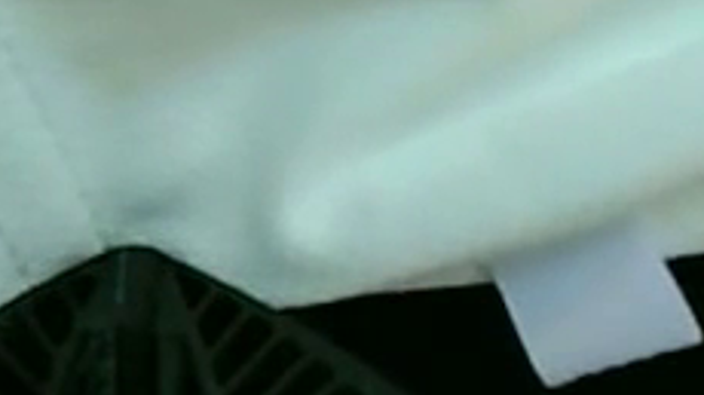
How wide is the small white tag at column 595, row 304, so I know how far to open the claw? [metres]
About 0.017 m.

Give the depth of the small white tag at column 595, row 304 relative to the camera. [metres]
About 0.145 m.

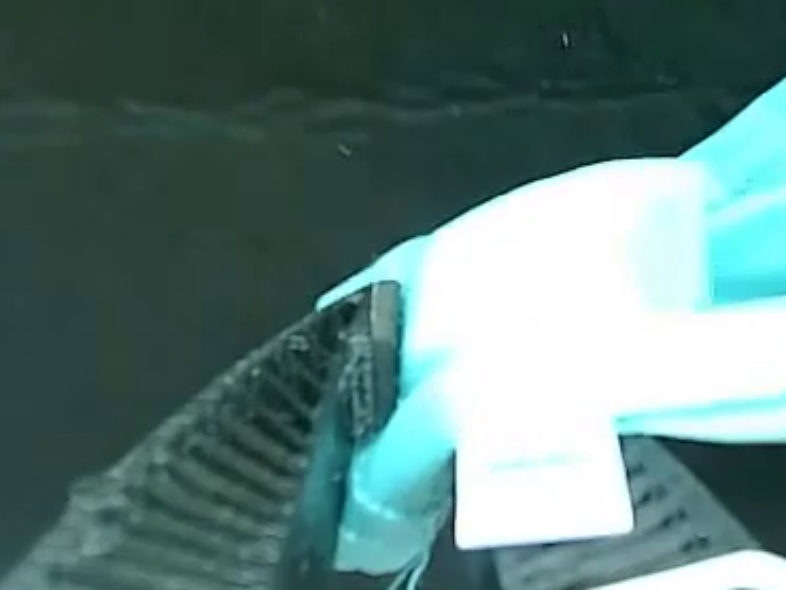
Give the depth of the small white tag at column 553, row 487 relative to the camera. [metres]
About 0.092 m.

